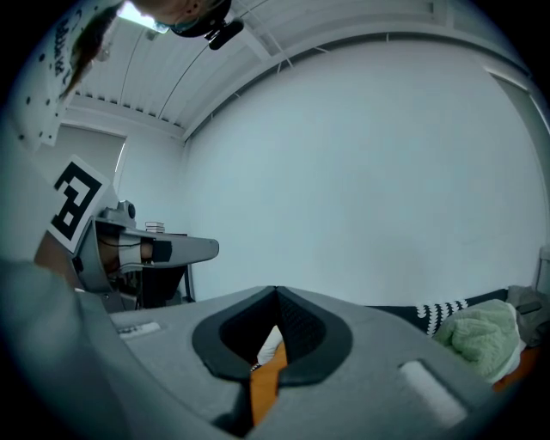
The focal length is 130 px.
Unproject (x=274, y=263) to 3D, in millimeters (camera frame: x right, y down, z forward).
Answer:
(-11, 257, 772)

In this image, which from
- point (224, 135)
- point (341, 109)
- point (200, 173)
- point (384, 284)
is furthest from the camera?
point (200, 173)

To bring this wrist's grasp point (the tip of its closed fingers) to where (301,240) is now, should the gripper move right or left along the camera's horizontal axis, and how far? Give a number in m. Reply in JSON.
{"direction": "right", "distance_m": 0.143}

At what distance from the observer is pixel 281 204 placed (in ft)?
2.56

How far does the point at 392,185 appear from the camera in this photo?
471 millimetres

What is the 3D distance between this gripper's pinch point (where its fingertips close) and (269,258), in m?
0.71

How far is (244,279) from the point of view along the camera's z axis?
0.89 m

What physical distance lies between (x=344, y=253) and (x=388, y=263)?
215 mm

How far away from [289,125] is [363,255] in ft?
3.05

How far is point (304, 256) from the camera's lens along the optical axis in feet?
2.23

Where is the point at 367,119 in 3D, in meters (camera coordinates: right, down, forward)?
(0.504, -0.564, 0.521)

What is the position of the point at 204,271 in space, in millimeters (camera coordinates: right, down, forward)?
(-748, 524, 1193)

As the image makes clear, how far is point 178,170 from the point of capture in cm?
169.2

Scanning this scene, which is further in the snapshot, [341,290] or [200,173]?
[200,173]

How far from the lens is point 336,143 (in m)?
0.62

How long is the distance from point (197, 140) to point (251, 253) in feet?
6.32

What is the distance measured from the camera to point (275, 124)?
0.86m

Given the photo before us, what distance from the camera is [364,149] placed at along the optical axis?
1.772 ft

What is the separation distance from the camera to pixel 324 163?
65.5 centimetres

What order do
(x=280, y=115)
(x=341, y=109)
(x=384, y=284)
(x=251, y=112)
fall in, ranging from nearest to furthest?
(x=384, y=284) → (x=341, y=109) → (x=280, y=115) → (x=251, y=112)

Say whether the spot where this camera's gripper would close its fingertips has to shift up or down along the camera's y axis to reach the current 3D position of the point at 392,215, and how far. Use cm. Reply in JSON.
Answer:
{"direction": "up", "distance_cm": 8.1}

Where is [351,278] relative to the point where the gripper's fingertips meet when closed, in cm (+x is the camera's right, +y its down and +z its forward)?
(36.6, 22.3, 43.8)

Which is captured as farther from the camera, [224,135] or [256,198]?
[224,135]

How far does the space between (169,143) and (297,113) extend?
2.09 m

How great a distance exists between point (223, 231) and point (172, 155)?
1.75 metres

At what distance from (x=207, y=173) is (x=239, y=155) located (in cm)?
51.2
